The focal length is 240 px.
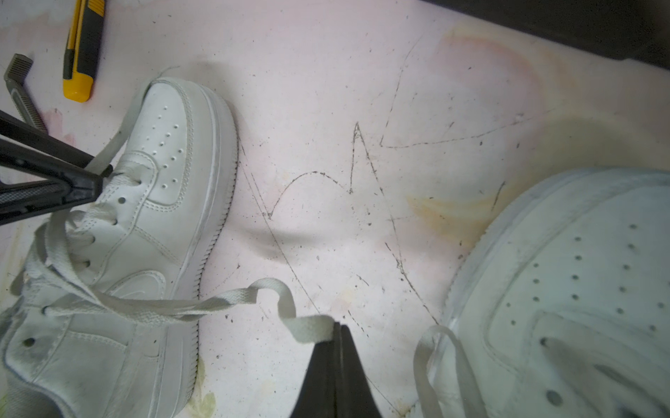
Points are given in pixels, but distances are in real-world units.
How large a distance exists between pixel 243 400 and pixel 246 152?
0.648 ft

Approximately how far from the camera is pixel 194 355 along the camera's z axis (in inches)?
8.34

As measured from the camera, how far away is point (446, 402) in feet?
0.341

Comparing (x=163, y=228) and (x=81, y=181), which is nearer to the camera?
(x=81, y=181)

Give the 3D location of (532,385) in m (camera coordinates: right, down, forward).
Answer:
(0.068, 0.057, 0.083)

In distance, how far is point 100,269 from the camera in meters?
0.141

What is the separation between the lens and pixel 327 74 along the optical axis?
0.612 feet

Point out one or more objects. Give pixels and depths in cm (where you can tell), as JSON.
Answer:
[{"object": "utility knife", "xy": [81, 53], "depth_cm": 26.0}, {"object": "lace", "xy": [223, 303]}]

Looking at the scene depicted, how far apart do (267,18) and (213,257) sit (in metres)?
0.206

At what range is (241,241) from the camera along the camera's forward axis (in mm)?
206

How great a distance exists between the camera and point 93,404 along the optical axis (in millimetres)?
139

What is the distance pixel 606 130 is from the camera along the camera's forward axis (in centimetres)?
13.5

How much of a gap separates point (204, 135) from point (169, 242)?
77 mm

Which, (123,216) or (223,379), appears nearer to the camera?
(123,216)

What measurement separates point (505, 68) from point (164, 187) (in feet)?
0.771

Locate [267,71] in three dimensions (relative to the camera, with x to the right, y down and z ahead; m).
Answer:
(-0.059, -0.112, 0.203)

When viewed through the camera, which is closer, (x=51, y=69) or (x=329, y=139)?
(x=329, y=139)

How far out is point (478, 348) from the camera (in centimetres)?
10.3
